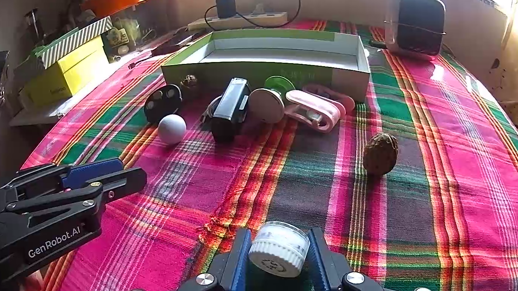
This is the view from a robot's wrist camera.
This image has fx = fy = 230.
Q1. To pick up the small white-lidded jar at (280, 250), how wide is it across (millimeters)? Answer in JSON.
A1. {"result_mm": 25}

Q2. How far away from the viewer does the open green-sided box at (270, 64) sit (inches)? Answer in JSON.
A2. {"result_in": 8.3}

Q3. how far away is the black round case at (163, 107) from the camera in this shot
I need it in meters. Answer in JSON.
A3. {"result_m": 0.214}

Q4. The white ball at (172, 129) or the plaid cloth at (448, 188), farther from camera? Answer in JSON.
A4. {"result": "white ball"}

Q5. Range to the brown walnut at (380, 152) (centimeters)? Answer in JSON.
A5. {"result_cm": 14.1}

